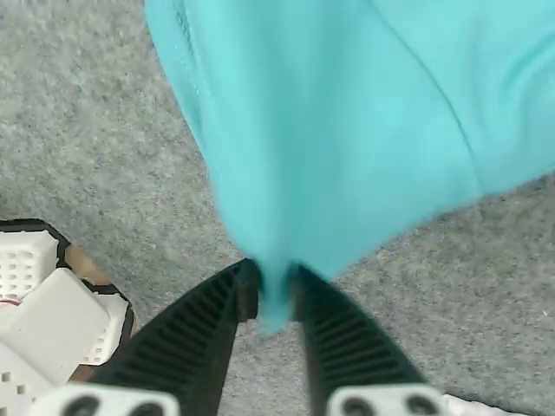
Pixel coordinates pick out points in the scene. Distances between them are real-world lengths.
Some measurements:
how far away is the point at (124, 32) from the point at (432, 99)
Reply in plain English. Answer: The actual distance between the point at (432, 99) and the point at (124, 32) is close to 0.128 m.
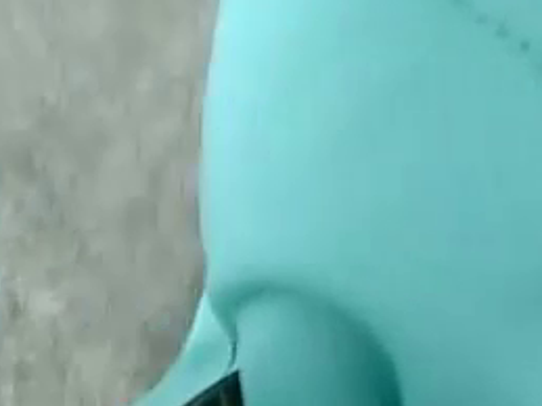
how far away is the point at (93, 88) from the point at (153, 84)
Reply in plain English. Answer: The actual distance between the point at (153, 84) and the point at (93, 88) is close to 0.015 m.
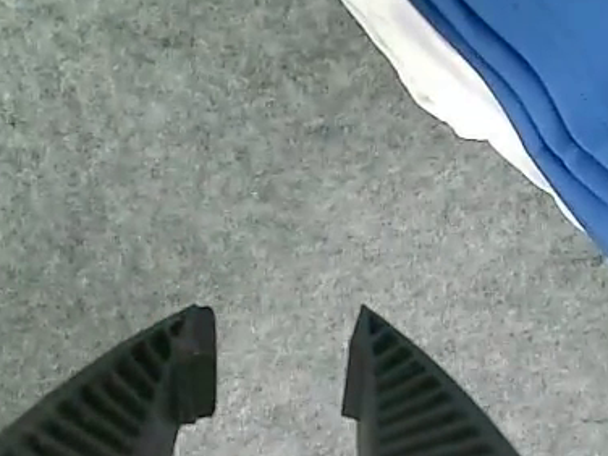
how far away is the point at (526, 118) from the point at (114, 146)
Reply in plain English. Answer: The actual distance between the point at (114, 146) and the point at (526, 118) is close to 0.133 m.
